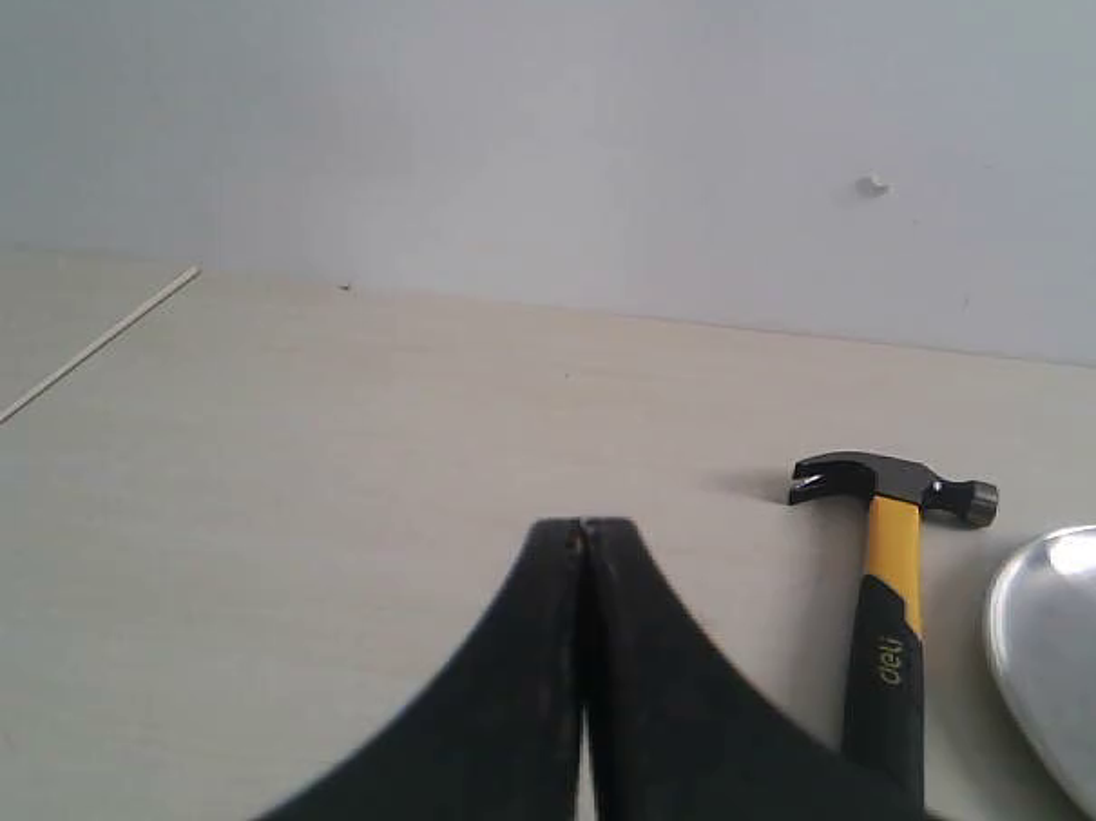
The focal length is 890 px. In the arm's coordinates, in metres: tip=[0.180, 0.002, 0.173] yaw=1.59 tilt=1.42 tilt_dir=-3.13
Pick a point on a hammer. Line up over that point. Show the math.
Hammer: pixel (888, 624)
Spot straight below the gripper: below the image
Offset right in the image ≈ 0.152 m
Offset up in the image ≈ 0.193 m
Image right, in the arm's axes = (cos(yaw), sin(yaw)) = (cos(1.59), sin(1.59)) = (-0.019, 1.000)
Image up, in the arm's axes = (-sin(yaw), cos(yaw)) = (-1.000, -0.019)
Move = offset right × image right + offset up × image up = 0.152 × (-0.019, 1.000) + 0.193 × (-1.000, -0.019) = (-0.196, 0.148) m
New position = tip + move = (0.180, 0.002) + (-0.196, 0.148) = (-0.016, 0.150) m
Length of the move = √((-0.196)² + 0.148²) = 0.246 m
Lined up to begin with (within 0.02 m)? 0.246 ≥ 0.02, so no
